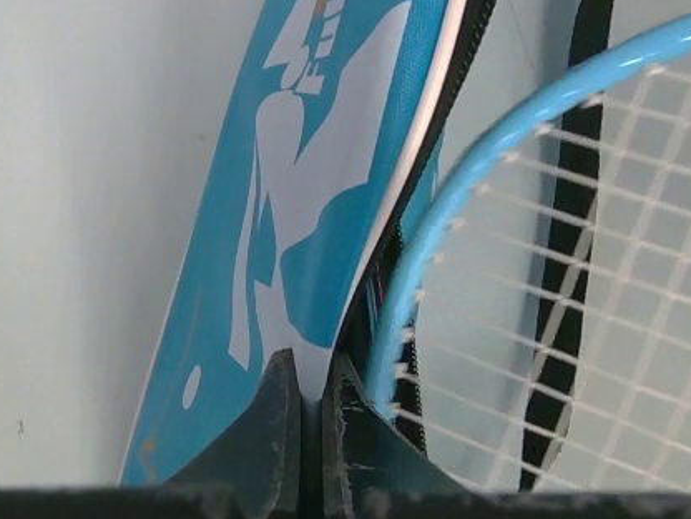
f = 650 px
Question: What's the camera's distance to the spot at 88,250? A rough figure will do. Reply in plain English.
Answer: The camera is 36 centimeters from the spot at 88,250.

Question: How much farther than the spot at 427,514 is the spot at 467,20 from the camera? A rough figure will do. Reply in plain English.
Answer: 8 centimeters farther.

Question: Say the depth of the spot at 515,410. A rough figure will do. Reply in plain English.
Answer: 29 centimeters or so.

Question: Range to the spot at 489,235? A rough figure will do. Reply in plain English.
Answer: 30 centimeters from the camera.

